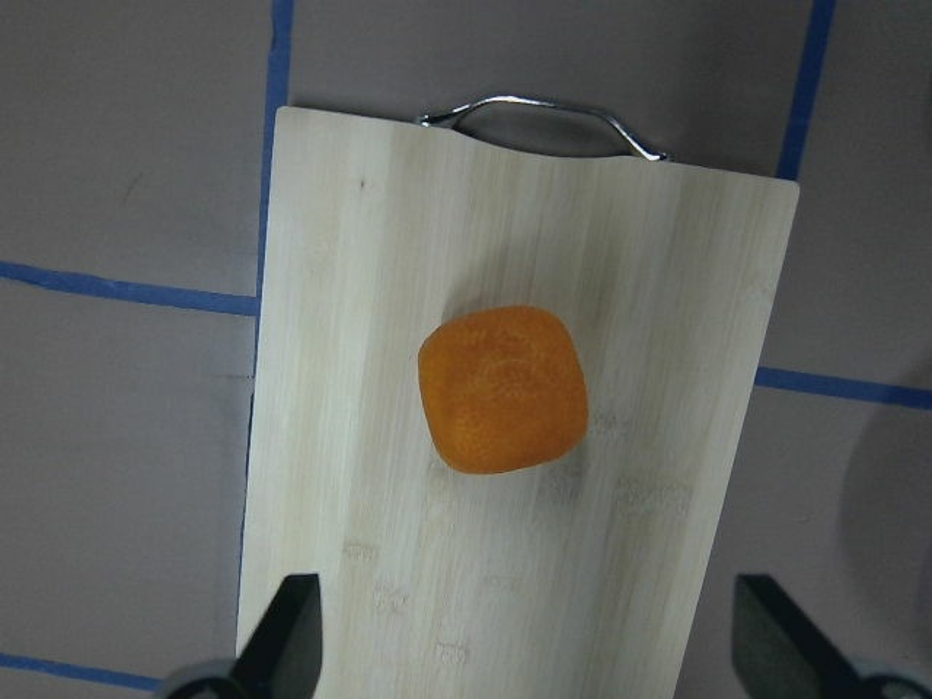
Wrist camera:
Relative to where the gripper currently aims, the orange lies 0.0 centimeters left and 3.2 centimeters up.
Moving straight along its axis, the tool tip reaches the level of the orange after 10.9 centimeters.
